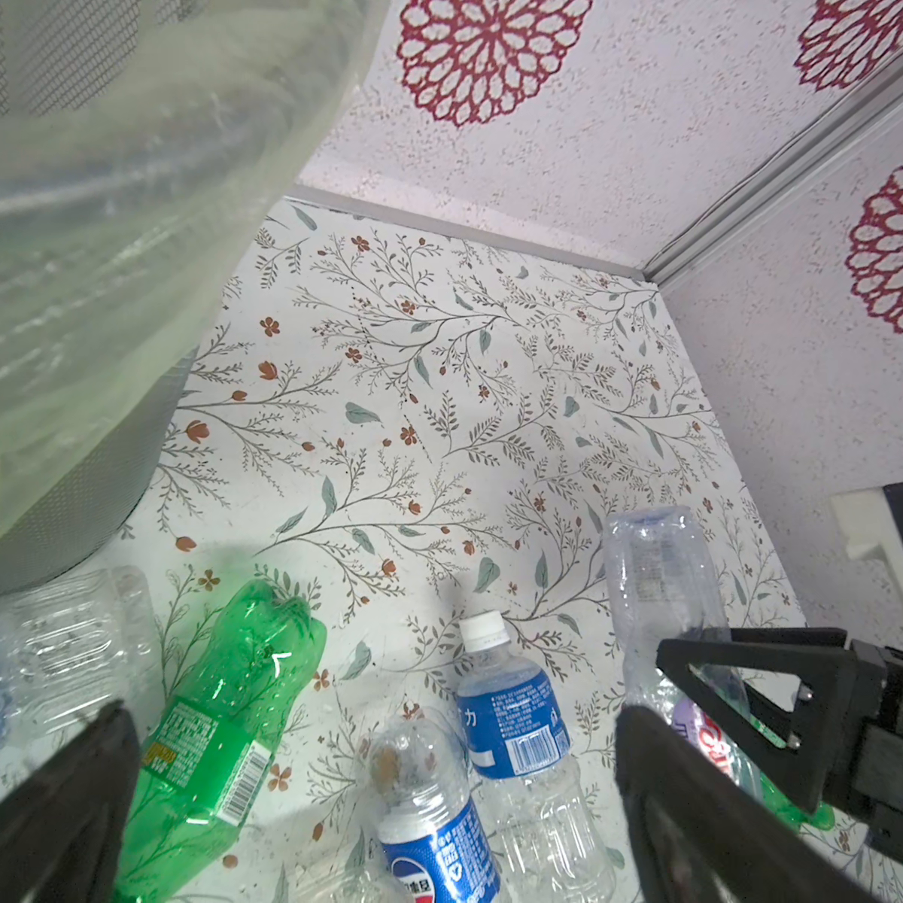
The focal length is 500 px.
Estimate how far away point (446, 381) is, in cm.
46.2
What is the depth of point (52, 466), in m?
0.11
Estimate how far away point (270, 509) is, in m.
0.35
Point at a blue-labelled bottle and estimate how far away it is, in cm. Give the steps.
Pixel: (533, 804)
Edge pixels: (483, 777), (569, 748)
Span in the image = sqrt((569 - 483)**2 + (777 - 748)**2) = 91 px
Physical span ~ 5.5 cm
Depth = focal length * physical span / span in the image = 500 * 5.5 / 91 = 30.2 cm
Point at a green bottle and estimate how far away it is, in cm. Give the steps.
Pixel: (212, 744)
Edge pixels: (158, 726), (262, 776)
Span in the image = sqrt((262 - 158)**2 + (776 - 726)**2) = 115 px
Physical span ~ 5.4 cm
Depth = focal length * physical span / span in the image = 500 * 5.4 / 115 = 23.5 cm
